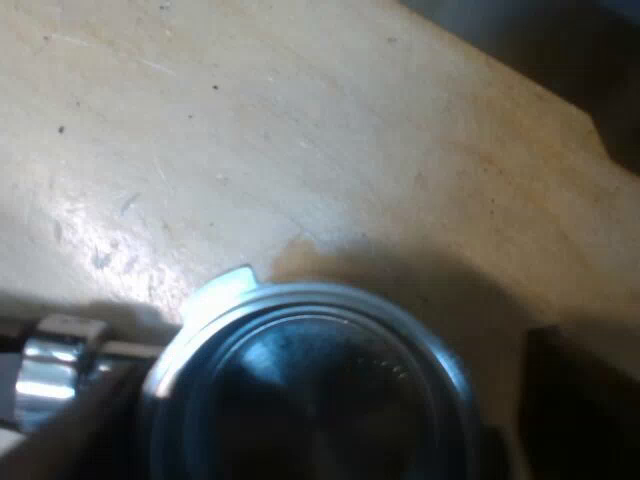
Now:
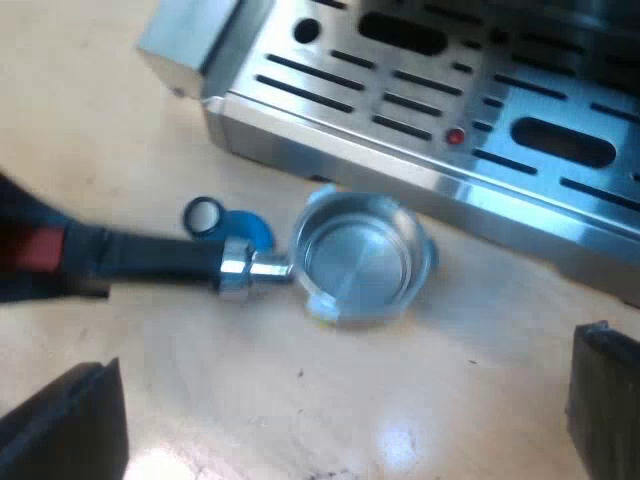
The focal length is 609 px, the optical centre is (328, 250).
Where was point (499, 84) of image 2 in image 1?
out of view
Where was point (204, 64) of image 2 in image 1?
out of view
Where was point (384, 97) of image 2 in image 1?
out of view
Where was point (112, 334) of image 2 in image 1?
out of view
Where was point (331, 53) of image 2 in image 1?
out of view
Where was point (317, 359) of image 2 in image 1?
out of view
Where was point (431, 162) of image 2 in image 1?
out of view
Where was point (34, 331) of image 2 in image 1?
out of view
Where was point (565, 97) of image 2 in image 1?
out of view
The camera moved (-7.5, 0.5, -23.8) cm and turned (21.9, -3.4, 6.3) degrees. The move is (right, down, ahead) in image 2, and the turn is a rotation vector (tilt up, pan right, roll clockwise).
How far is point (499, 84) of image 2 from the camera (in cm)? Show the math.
In image 1: out of view, so can't triangulate
Estimated depth ≈ 34.4 cm
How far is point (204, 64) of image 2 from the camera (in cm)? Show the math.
In image 1: out of view, so can't triangulate
Estimated depth ≈ 38.9 cm
